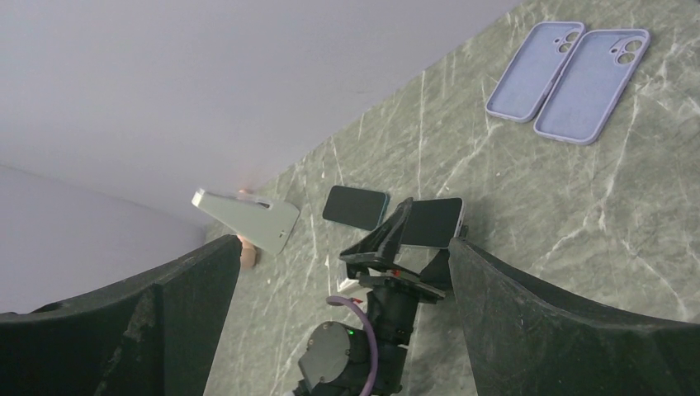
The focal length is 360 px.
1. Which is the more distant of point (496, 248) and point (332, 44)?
Point (332, 44)
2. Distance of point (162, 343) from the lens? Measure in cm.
Approximately 9.0 cm
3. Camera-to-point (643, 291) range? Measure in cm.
Approximately 34.2 cm
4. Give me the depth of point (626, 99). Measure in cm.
Approximately 41.2 cm
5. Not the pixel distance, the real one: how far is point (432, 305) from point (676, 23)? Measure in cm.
Approximately 44.1 cm
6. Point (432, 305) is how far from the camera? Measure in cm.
Approximately 48.8 cm
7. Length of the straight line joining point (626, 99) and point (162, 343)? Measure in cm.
Approximately 50.8 cm
